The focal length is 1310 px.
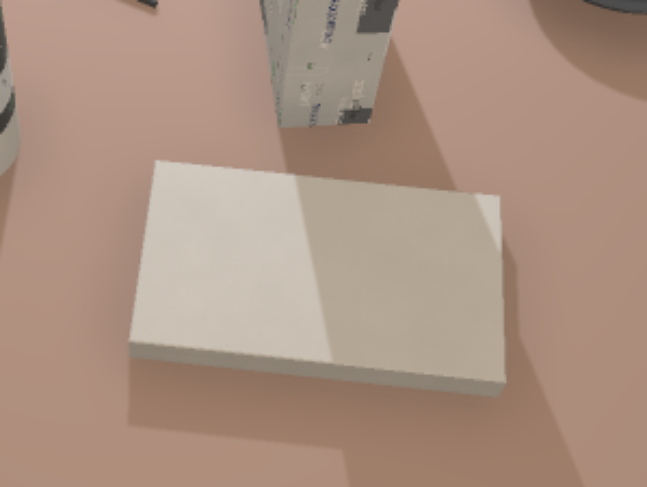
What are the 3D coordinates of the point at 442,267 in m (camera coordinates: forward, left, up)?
(0.762, -0.068, -0.013)

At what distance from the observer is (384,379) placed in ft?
2.426

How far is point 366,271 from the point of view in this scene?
2.479 feet

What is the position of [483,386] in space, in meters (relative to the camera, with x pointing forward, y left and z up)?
(0.738, -0.087, -0.078)

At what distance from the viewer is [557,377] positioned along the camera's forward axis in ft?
2.497

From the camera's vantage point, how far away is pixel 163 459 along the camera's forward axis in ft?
2.329

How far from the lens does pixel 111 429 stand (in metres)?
0.715

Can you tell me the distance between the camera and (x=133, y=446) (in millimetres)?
711

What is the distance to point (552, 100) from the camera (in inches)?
33.77

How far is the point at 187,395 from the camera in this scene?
730 millimetres

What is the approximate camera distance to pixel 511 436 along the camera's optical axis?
740 millimetres
